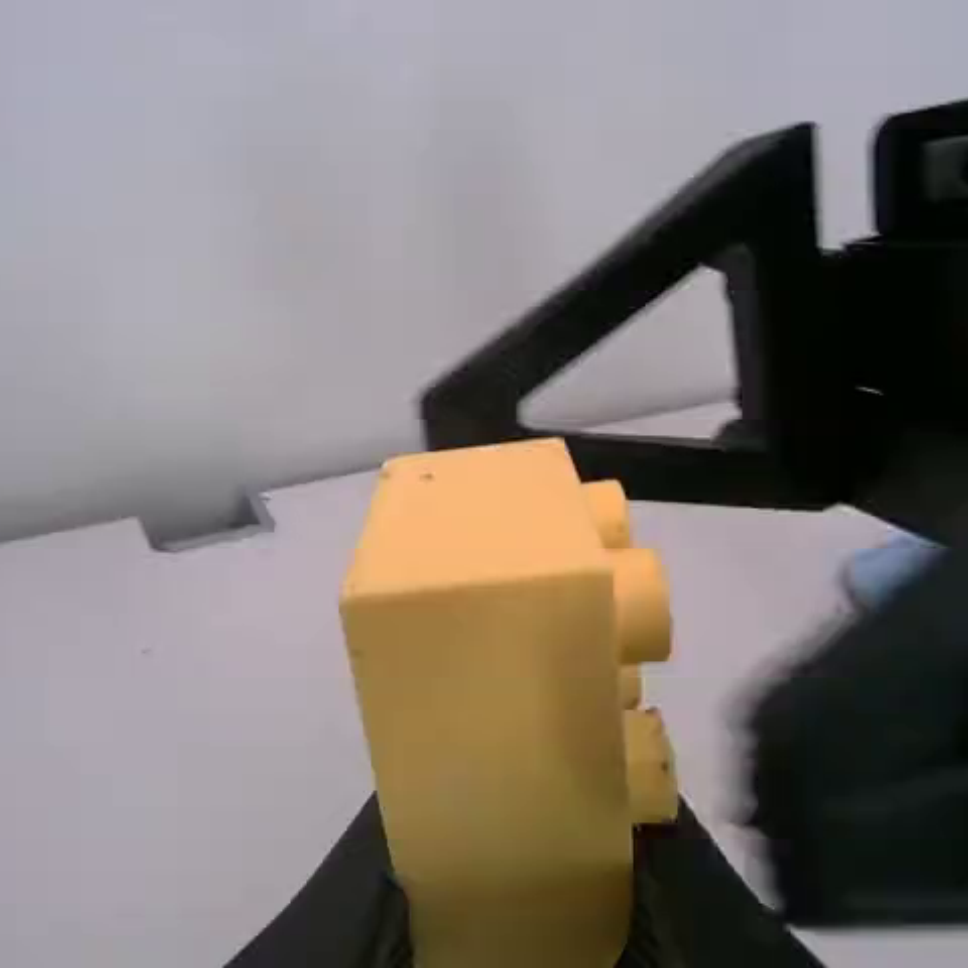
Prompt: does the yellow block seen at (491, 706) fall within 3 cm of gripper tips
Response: Nope.

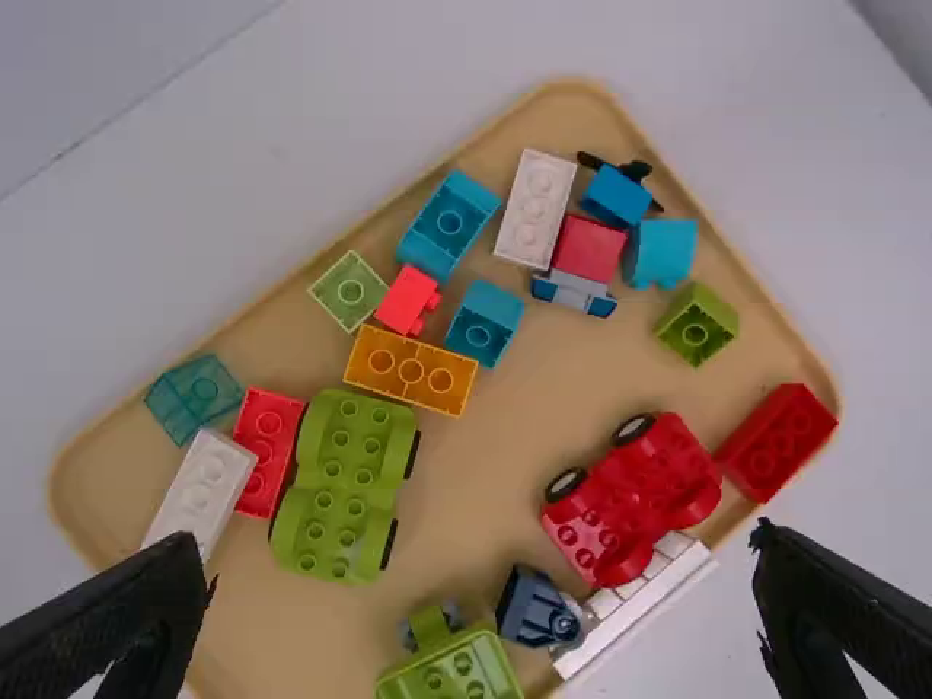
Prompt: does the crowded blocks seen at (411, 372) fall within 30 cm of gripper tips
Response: Yep.

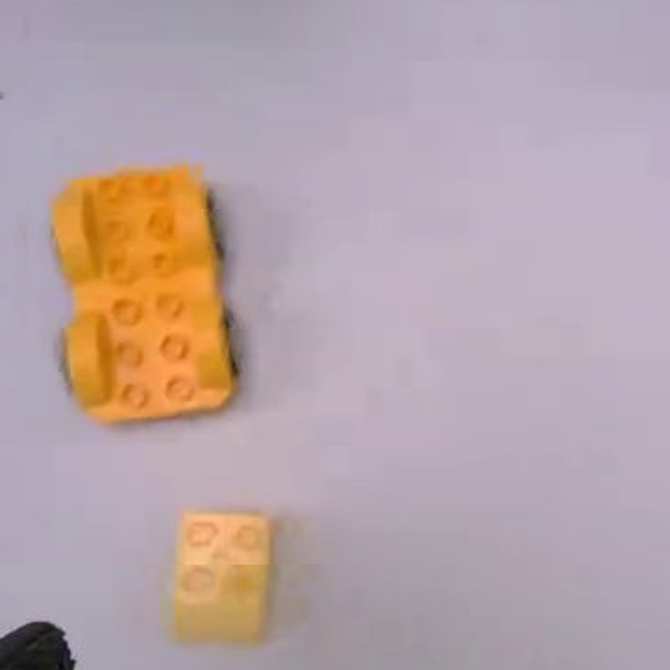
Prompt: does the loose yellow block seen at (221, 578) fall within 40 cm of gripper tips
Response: Yep.

